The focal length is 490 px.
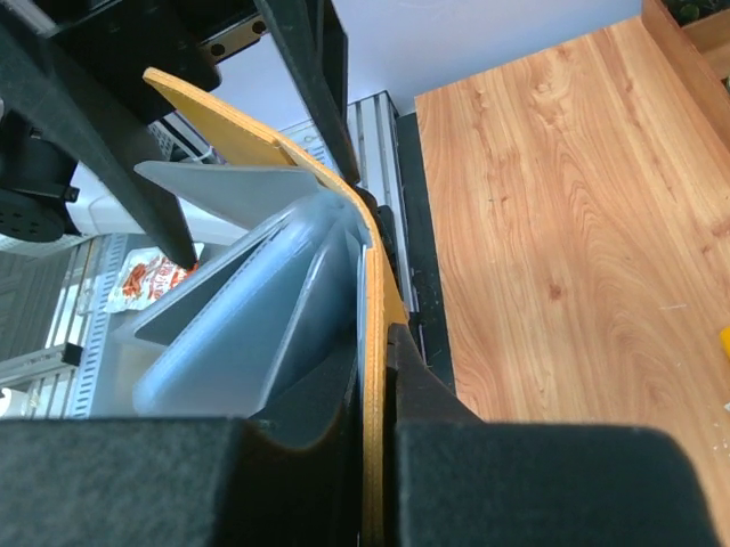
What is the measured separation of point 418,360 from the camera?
11.0 cm

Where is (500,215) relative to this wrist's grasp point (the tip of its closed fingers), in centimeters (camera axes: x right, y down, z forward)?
(14.7, -8.4, 39.3)

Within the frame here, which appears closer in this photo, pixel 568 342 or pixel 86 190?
pixel 86 190

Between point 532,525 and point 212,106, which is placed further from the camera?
point 212,106

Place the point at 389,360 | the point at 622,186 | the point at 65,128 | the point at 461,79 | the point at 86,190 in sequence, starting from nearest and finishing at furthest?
the point at 389,360
the point at 65,128
the point at 86,190
the point at 622,186
the point at 461,79

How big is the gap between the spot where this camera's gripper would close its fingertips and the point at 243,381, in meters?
0.04

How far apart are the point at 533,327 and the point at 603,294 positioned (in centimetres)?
7.4

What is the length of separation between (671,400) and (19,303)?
2.64 metres

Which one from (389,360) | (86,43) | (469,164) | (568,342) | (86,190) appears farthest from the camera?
(469,164)

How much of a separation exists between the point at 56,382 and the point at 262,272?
0.75 metres

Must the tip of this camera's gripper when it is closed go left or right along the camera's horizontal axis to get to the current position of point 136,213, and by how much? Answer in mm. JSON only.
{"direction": "left", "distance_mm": 82}

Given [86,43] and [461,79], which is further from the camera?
[461,79]

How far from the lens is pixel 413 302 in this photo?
0.55 metres

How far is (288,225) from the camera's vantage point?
0.12 meters

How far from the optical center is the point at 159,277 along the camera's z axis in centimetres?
72.7

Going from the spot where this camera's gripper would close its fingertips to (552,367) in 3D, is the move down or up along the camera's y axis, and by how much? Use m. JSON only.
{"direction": "down", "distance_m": 0.069}

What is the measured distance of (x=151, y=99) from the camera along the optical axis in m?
0.21

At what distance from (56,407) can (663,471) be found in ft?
2.72

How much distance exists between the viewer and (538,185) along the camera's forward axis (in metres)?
0.54

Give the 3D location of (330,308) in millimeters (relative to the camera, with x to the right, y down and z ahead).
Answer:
(-8, 9, 122)

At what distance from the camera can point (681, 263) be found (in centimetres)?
43.5

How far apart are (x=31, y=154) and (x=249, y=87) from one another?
357 millimetres

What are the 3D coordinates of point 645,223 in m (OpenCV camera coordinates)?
(0.279, -0.049, 0.466)

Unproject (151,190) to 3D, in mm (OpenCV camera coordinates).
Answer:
(-74, -29, 177)

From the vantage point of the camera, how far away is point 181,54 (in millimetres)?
197

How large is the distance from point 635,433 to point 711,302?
1.560 ft

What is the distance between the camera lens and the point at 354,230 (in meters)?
0.12
